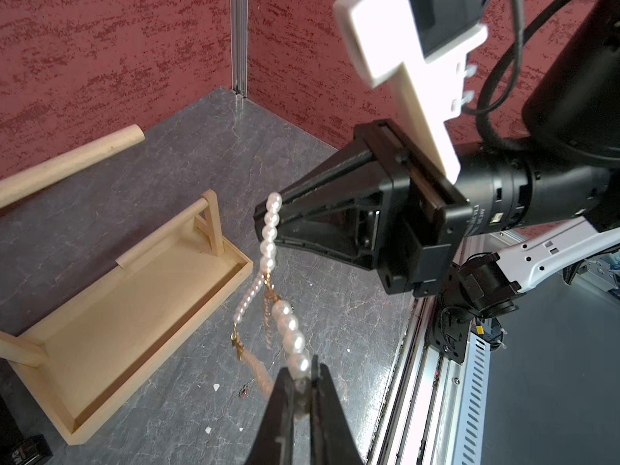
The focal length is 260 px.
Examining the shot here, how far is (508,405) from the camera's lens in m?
0.46

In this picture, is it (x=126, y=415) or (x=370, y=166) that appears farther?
(x=126, y=415)

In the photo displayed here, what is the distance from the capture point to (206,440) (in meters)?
0.35

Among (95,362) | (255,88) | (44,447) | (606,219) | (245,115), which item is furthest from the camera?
(255,88)

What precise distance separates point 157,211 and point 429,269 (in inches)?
20.87

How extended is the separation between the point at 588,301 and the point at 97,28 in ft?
3.73

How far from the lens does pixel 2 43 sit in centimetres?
35.4

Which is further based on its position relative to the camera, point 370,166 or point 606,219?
point 606,219

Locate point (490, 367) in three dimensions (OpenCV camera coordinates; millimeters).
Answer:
(328, 230, 487)

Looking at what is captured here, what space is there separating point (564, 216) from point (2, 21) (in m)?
0.66

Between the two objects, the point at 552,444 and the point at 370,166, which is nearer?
the point at 370,166

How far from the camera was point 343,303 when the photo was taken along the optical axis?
498mm

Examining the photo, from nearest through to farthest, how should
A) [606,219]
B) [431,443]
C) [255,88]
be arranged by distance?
[606,219] → [431,443] → [255,88]

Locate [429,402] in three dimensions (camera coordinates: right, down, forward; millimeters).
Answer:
(196, 261, 437)

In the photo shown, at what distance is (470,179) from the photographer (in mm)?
149

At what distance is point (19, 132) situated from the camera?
0.42 meters

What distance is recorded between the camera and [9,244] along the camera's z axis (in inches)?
16.55

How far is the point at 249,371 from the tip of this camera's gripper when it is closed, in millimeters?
354

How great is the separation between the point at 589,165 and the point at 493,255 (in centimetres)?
33.8

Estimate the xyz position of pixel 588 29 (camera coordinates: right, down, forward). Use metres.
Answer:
(0.122, -0.083, 0.117)

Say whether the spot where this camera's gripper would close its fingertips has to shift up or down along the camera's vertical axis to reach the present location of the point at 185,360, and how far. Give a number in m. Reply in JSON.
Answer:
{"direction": "down", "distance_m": 0.131}

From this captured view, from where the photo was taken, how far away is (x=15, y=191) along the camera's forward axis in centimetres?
22.1

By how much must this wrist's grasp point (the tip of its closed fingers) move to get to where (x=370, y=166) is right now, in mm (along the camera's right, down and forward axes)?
(36, -85, 52)

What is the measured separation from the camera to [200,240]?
0.50m

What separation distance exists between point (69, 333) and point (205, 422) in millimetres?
234

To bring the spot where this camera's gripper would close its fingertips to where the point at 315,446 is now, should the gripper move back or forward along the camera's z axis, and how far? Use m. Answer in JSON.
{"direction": "back", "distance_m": 0.026}

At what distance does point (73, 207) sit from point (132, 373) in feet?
1.07
